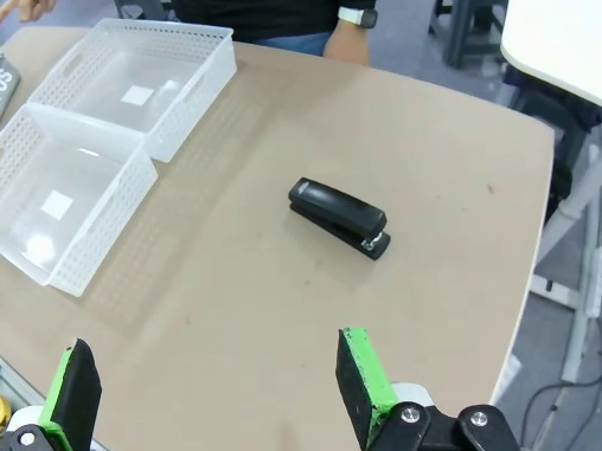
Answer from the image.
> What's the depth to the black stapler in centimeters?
Roughly 42.2 centimetres.
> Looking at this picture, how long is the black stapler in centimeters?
Approximately 11.8 centimetres.
